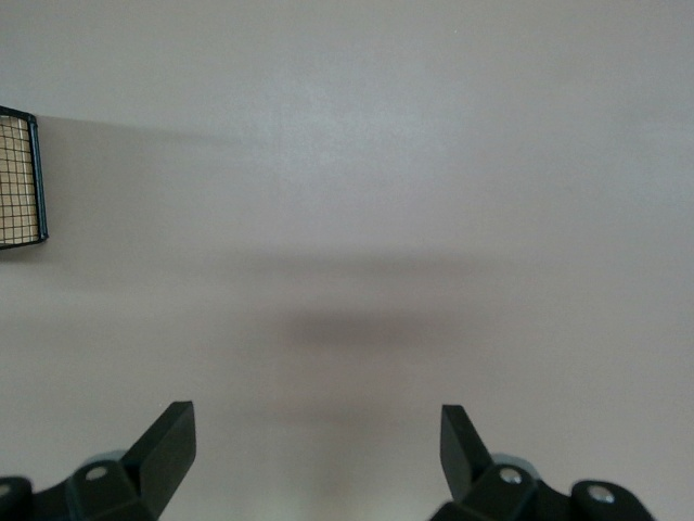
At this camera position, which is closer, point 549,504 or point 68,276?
point 549,504

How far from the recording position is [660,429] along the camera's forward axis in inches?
23.49

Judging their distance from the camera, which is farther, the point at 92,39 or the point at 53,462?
the point at 53,462

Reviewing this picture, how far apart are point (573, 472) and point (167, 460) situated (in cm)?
66.2

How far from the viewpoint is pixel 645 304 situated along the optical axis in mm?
564

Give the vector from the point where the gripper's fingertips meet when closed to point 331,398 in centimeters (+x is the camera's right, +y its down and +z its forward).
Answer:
(-1.5, 13.1, 42.1)

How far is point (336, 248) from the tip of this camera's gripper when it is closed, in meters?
0.392

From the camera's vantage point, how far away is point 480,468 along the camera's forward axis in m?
0.114

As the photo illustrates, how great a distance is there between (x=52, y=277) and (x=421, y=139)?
1.689 feet

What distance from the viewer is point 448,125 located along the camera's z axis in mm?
522

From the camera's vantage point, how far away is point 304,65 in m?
0.509

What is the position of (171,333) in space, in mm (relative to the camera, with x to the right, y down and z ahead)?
(-241, 97, 567)

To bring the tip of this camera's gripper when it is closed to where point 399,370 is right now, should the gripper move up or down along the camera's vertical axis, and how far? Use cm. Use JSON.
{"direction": "down", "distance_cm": 9.0}

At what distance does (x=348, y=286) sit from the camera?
1.826 ft

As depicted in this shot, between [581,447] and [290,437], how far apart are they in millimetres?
421

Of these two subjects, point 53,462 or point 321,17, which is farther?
point 53,462

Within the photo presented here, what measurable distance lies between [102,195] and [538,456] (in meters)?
0.698

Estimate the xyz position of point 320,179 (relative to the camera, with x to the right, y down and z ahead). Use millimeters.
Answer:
(-37, -104, 532)

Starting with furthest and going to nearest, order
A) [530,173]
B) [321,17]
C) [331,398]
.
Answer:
[331,398] → [530,173] → [321,17]

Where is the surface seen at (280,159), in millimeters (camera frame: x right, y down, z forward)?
(-87, -130, 528)

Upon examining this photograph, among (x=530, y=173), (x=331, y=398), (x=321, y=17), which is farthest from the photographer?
(x=331, y=398)

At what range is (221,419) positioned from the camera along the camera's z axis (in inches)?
23.17

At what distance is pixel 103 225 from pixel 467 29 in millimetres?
519

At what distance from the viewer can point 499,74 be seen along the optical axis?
1.678 feet

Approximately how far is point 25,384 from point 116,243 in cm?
24.5

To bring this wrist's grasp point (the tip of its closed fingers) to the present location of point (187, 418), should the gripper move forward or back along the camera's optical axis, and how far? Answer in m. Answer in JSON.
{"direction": "back", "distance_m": 0.020}

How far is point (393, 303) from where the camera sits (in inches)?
22.09
